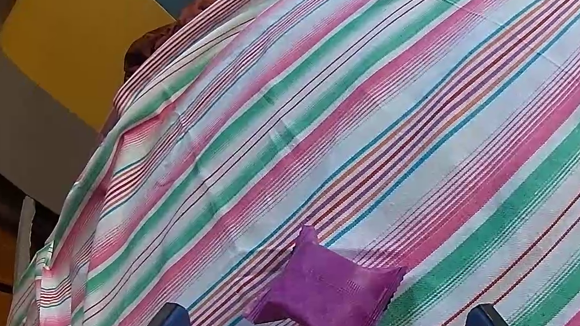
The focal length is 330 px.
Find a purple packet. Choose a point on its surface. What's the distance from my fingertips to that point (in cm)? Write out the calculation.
Where the fingertips would meet: at (329, 298), depth ≈ 12.9 cm
Purple packet: at (324, 291), depth ≈ 13.4 cm
Ahead = object depth − fingertip depth = 13.4 − 12.9 = 0.5 cm
Right of the fingertips ≈ -0.2 cm
Down from the fingertips ≈ -0.2 cm
Total distance = √(ahead² + right² + down²) = √(0.5² + (-0.2)² + (-0.2)²) = 0.6 cm
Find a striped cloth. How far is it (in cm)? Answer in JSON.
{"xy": [501, 89], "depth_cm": 15.9}
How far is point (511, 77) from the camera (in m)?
0.158
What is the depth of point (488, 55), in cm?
16.7
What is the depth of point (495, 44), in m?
0.166
